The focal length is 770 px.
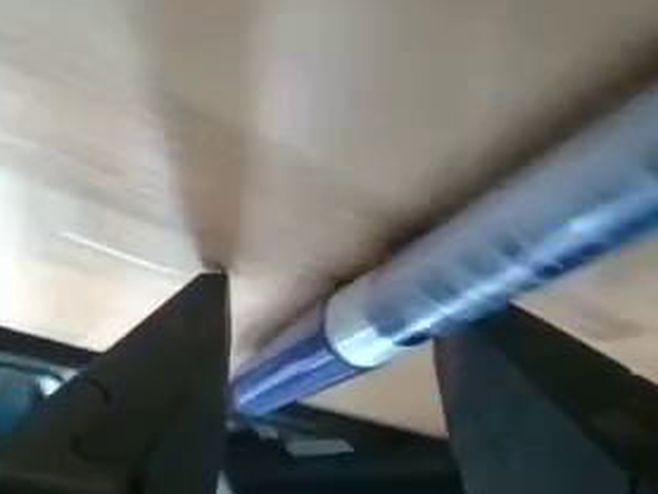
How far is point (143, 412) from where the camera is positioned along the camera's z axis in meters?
0.064

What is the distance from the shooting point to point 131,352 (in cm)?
7.4

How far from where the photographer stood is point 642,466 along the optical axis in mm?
64

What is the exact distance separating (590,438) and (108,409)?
0.138 feet

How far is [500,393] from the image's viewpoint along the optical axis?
0.092 meters

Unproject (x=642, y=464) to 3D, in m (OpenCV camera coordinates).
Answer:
(0.025, 0.017, 0.065)

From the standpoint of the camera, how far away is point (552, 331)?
0.084 meters

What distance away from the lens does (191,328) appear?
80 millimetres

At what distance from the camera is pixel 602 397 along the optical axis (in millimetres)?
73

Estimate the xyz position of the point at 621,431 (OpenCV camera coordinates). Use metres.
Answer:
(0.025, 0.016, 0.069)

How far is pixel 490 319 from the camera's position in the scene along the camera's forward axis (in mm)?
92
